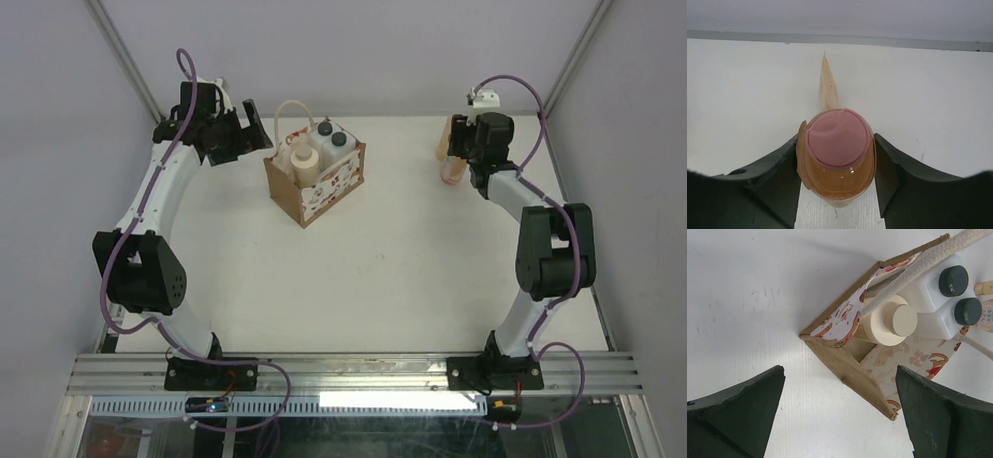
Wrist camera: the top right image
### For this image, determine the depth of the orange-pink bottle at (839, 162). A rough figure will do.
The depth of the orange-pink bottle at (839, 162) is 4 in.

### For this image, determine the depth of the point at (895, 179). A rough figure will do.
The depth of the point at (895, 179) is 3 in.

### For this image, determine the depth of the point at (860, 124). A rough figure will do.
The depth of the point at (860, 124) is 4 in.

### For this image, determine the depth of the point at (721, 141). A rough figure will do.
The depth of the point at (721, 141) is 11 in.

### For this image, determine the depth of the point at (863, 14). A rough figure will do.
The depth of the point at (863, 14) is 13 in.

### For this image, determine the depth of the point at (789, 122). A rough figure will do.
The depth of the point at (789, 122) is 12 in.

